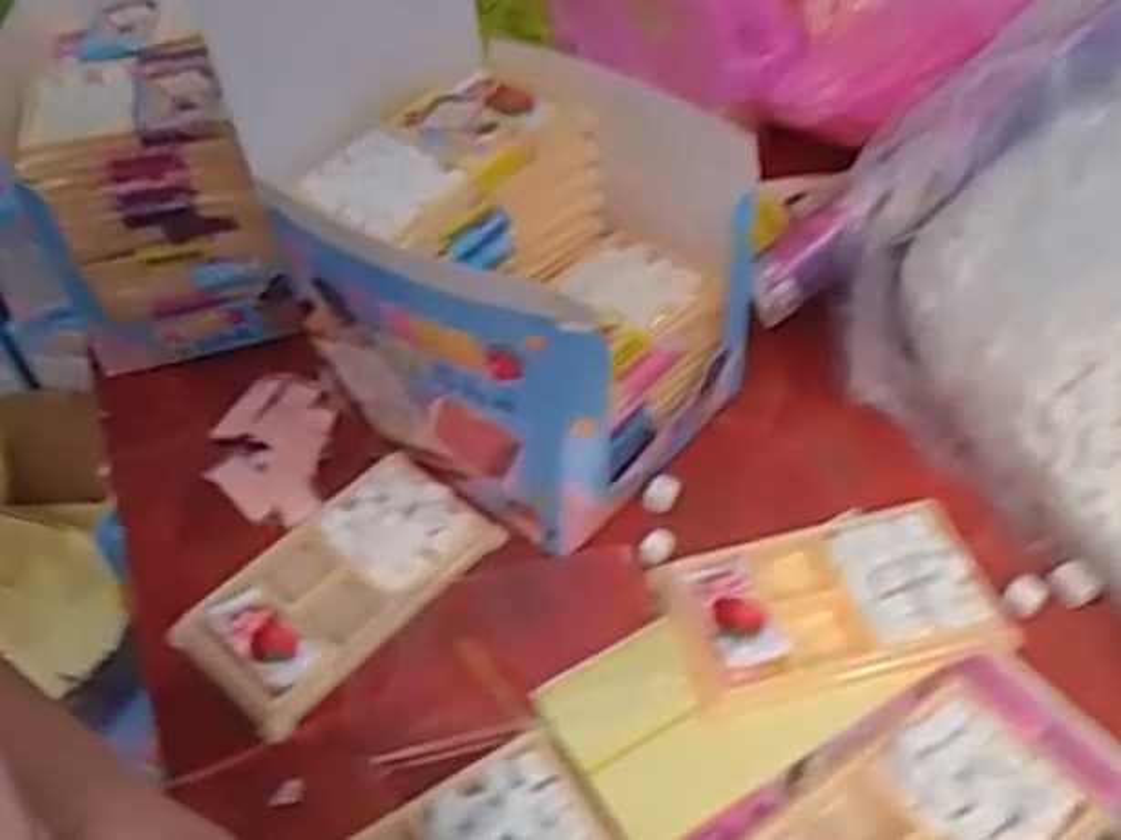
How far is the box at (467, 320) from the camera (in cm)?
52.3
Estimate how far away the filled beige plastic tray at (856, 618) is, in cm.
46.9
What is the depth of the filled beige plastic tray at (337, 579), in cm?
49.9
